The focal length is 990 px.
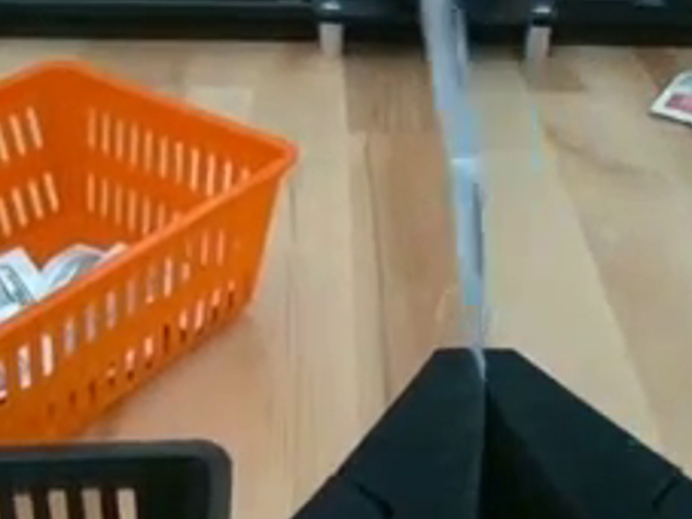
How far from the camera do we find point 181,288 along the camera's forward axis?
29.1 centimetres

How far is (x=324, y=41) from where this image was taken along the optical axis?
1.683 ft

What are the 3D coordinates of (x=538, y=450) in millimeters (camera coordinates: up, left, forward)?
(-15, -16, 80)

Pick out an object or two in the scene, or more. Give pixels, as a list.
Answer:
- narrow white strip packet (467, 129)

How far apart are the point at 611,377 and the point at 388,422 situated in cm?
23.7

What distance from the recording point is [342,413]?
0.293 metres

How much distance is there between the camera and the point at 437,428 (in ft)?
0.274

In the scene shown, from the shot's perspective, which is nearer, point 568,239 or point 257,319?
point 257,319

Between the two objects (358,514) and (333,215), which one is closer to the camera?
(358,514)

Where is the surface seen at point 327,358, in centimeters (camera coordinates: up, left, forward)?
(-3.1, 0.5, 31.4)

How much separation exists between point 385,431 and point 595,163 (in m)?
0.359

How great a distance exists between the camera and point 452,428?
8.4 centimetres

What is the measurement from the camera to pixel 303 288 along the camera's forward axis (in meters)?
0.345

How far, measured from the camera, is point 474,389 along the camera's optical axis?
0.093 meters

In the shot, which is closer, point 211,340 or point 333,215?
point 211,340

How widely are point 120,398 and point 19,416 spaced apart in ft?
0.128

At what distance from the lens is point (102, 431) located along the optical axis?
0.285m
